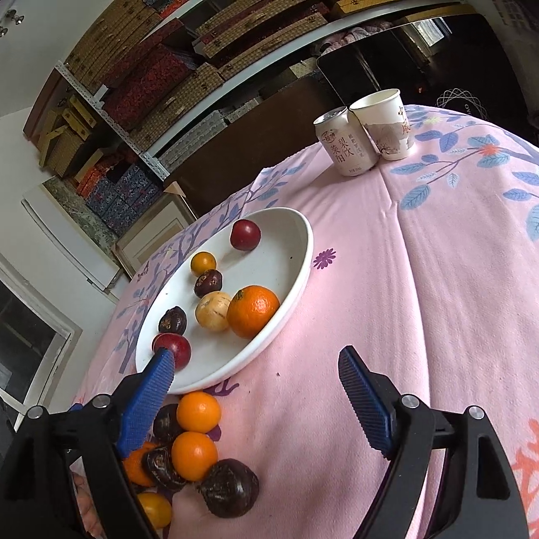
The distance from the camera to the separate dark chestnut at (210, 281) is 31.1 cm.
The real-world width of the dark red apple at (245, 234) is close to 3.9 cm.
